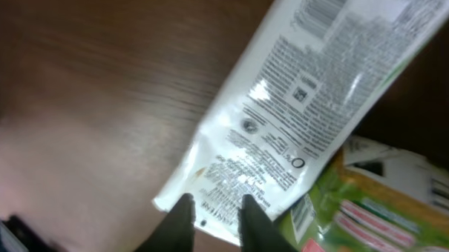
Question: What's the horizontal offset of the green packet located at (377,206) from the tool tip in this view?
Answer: 2.4 in right

